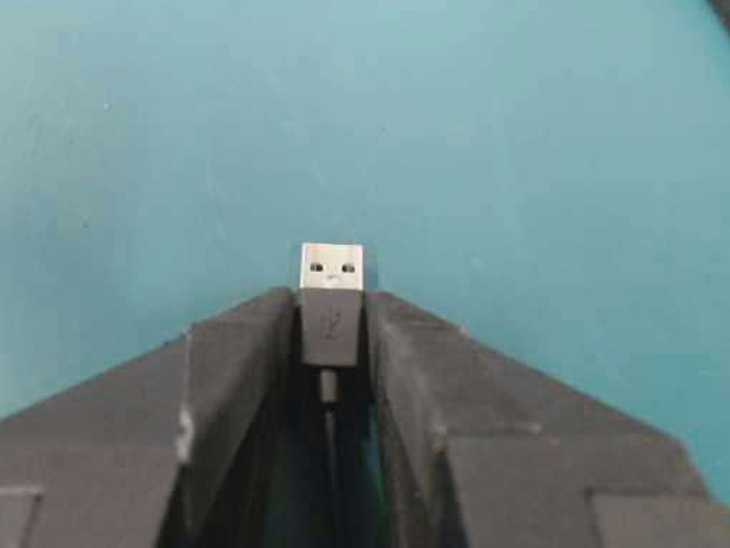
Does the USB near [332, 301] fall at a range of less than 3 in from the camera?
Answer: no
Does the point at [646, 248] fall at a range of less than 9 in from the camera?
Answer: yes
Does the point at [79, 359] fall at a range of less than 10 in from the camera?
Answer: yes
